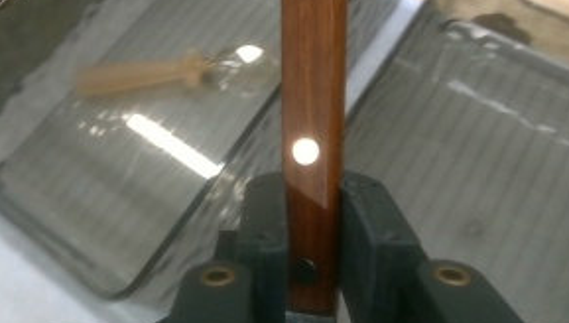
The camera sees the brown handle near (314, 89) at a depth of 8.2 centimetres.
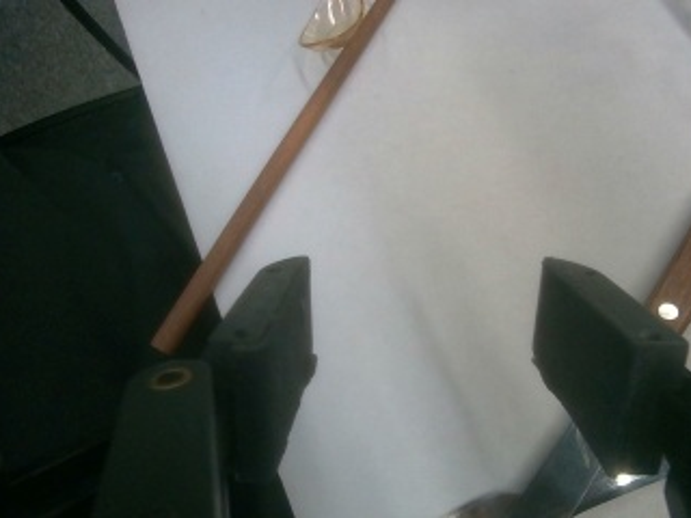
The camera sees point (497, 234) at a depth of 17.3 centimetres.
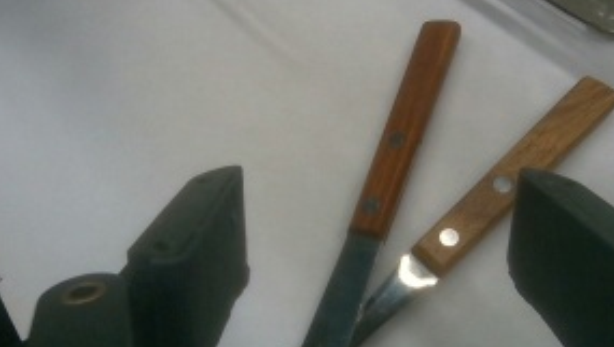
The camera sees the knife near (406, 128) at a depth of 16.8 centimetres.
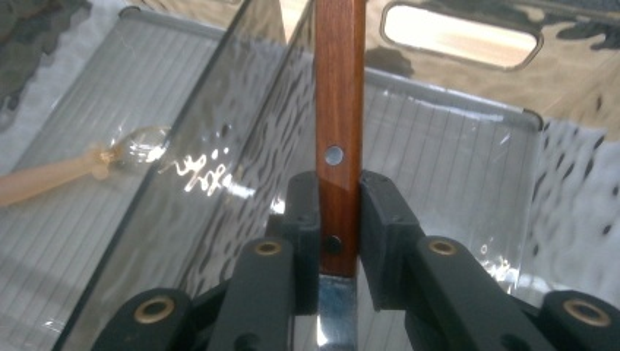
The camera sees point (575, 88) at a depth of 17.9 centimetres.
